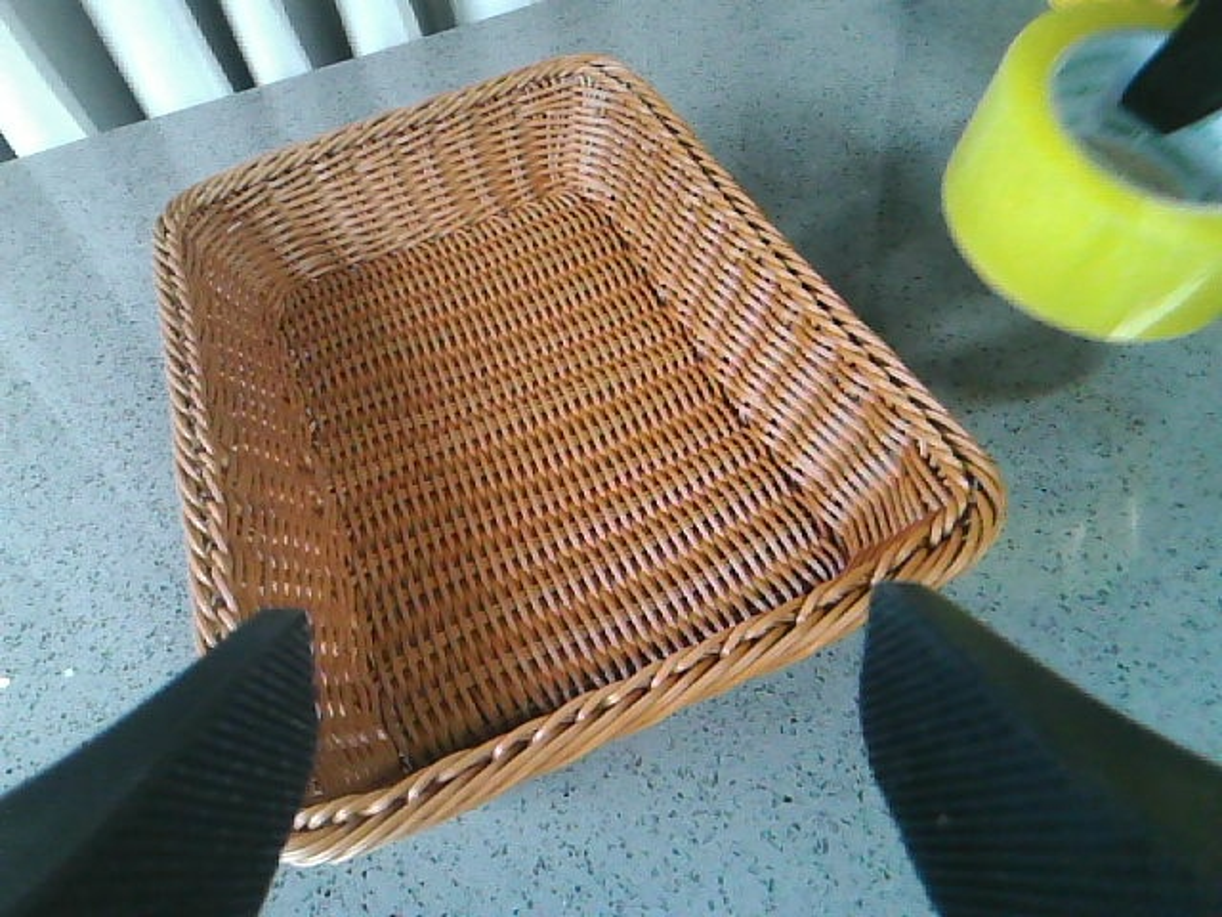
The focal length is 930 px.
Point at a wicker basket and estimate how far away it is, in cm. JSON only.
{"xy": [575, 75], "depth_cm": 47.1}
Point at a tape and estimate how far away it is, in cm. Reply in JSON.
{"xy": [1072, 213], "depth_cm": 24.5}
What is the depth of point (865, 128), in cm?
51.7
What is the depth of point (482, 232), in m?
0.48
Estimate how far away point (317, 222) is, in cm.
46.8
